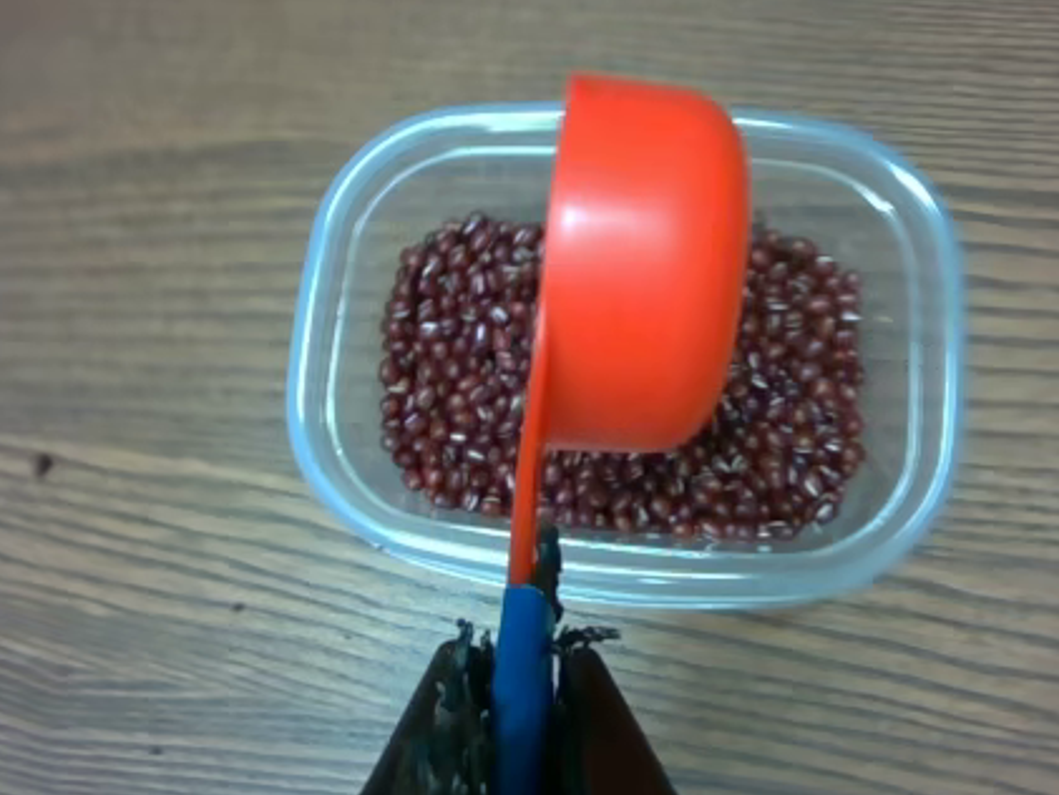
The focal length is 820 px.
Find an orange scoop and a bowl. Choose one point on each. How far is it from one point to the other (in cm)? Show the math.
Orange scoop: pixel (642, 270), depth ≈ 11.2 cm
Bowl: pixel (459, 162), depth ≈ 21.7 cm
Difference in the image plane ≈ 5.7 cm
Depth difference = 21.7 − 11.2 = 10.5 cm
Distance = √(difference in the image plane² + depth difference²) = √(5.7² + 10.5²) = 11.9 cm
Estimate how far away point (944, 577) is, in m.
0.24
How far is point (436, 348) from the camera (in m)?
0.24
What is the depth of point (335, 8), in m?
0.30
